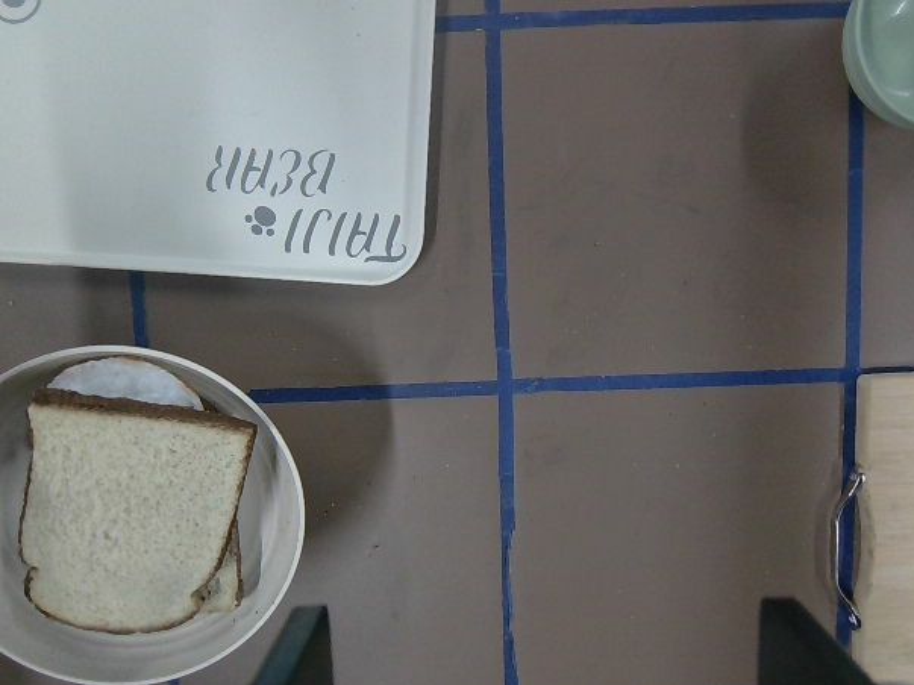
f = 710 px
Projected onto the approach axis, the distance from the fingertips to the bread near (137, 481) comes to 266 millimeters.
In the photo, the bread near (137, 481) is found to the left of the gripper.
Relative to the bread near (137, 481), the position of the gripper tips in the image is lower.
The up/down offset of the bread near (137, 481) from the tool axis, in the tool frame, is 44 millimeters down.
